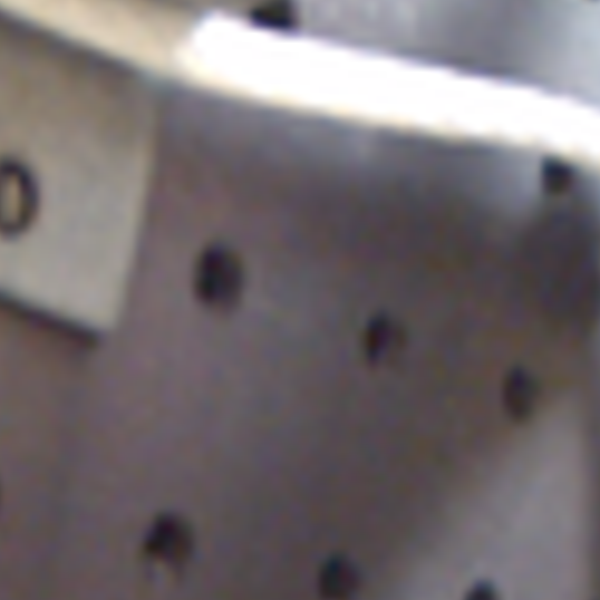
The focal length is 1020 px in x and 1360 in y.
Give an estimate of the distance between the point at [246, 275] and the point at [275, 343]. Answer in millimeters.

Taking depth into account, the point at [246, 275] and the point at [275, 343] are 7 mm apart.

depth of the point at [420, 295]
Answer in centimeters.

The camera sees the point at [420, 295] at a depth of 13.4 cm.

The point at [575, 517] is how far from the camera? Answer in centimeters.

The depth of the point at [575, 517] is 15.1 cm.

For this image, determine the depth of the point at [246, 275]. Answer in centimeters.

Looking through the camera, the point at [246, 275] is about 12.2 cm away.

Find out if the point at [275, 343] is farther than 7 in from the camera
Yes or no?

No

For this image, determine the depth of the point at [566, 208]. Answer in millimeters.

Measured from the camera, the point at [566, 208] is 146 mm away.

